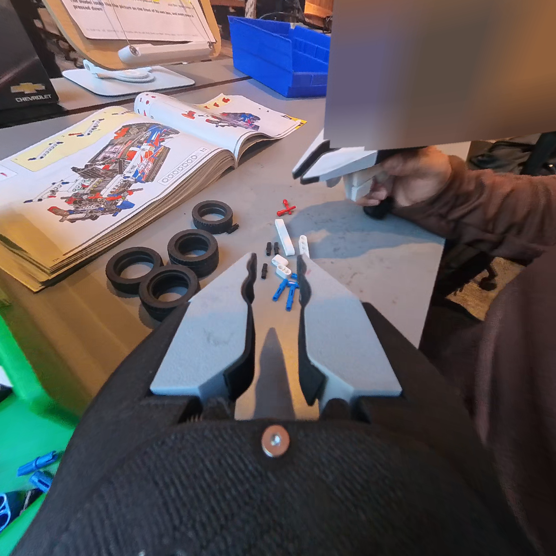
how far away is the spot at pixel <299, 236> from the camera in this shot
About 26.6 cm.

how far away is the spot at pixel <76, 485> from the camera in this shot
About 4.7 cm.

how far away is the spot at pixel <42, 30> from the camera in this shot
About 179.1 cm.

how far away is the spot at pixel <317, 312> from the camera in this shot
About 8.9 cm.

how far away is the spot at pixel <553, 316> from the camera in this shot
About 18.5 cm.

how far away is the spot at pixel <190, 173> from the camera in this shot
About 26.6 cm.

